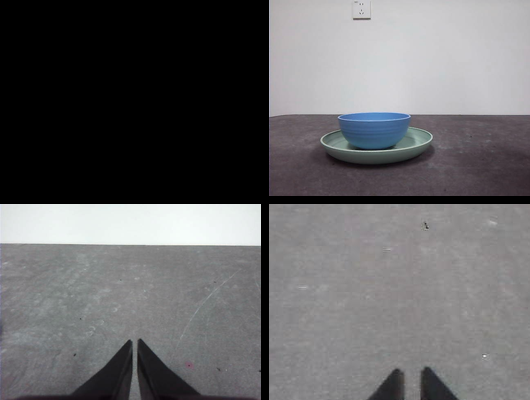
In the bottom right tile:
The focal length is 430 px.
Range to pixel (487, 367) (cm)? Reply in plain English.

Close to 30.3 cm.

Using depth, how far is pixel (411, 252) from pixel (523, 342) (cm)? Reply in plain English.

Best guess: 15.5 cm.

Guess how far pixel (411, 252) is from the lens. Give it in cm. Reply in plain English.

The camera is 43.0 cm from pixel (411, 252).

If I'm looking through this camera, how far away is pixel (308, 209) (cm)? Reply in plain English.

I'd estimate 50.6 cm.

Do you think pixel (293, 362) or pixel (334, 269) is closer to the camera? Reply in plain English.

Pixel (293, 362) is the nearer one.

How far into the scene is pixel (283, 344), counting from the camera (cm)? Reply in plain English.

31.7 cm, roughly.

Checking: how far is pixel (523, 342) from my camera right now (cm)? Reply in plain English.

Around 32.5 cm.

